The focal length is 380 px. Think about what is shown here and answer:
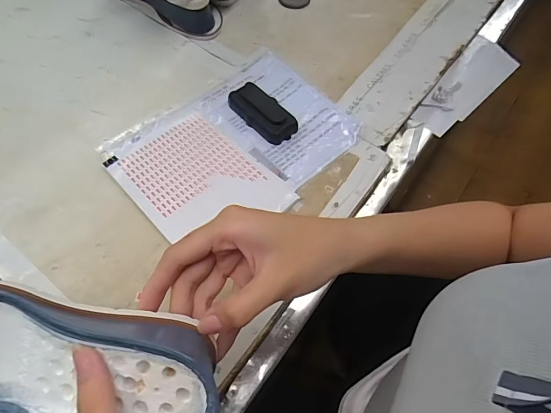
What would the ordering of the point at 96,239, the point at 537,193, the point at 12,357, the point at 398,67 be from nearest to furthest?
the point at 12,357 < the point at 96,239 < the point at 398,67 < the point at 537,193

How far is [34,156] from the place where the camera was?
485mm

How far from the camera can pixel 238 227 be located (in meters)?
0.244

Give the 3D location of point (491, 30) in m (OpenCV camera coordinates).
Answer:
(0.443, -0.364, 0.792)

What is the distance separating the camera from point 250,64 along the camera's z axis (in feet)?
1.902

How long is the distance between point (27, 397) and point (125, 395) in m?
0.065

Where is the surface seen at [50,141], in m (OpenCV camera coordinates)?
(-0.308, -0.089, 0.495)

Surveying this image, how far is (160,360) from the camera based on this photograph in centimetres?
20.4

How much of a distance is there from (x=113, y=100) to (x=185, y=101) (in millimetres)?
108

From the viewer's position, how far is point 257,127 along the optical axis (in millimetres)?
523

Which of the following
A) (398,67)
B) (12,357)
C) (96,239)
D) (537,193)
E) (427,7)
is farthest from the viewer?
(537,193)

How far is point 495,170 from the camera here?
1.508 metres

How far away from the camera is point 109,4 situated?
0.654 metres

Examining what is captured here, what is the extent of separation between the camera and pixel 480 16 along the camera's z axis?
67.2 centimetres

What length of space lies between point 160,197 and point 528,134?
82.91 inches

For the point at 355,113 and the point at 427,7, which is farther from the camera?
the point at 427,7

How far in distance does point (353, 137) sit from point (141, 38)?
0.380 metres

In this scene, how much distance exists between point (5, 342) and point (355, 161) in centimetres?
41.9

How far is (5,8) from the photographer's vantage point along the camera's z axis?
2.036 feet

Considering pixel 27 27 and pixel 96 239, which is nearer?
pixel 96 239

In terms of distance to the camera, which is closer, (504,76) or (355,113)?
(355,113)

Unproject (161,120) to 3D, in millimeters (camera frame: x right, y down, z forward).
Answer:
(-164, -124, 525)

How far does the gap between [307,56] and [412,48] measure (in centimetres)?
17.7
